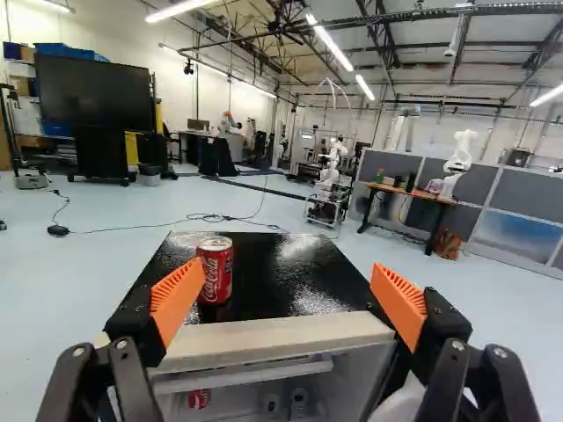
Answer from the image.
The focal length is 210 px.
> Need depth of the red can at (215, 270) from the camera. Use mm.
364 mm
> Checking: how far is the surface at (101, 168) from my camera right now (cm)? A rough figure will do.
352 cm
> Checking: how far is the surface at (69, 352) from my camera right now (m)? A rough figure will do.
0.10 m
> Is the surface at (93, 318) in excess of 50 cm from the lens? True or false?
true
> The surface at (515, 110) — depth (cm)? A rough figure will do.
593 cm
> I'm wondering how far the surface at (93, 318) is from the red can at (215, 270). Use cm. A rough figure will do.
133 cm
